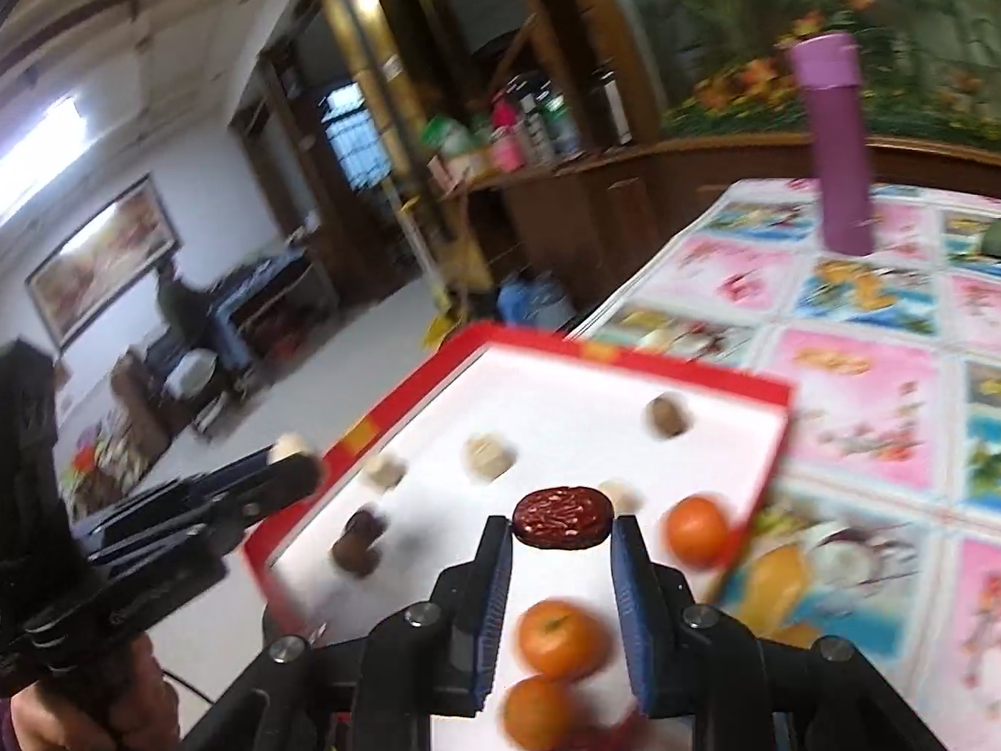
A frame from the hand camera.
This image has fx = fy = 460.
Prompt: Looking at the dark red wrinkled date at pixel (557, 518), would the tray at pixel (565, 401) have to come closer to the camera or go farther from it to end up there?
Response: Closer

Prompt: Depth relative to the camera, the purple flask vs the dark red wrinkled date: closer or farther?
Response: Farther

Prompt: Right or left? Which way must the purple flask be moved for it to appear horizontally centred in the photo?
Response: Left

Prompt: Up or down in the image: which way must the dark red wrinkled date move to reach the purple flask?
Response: Up

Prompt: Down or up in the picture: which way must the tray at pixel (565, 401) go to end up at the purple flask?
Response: Up

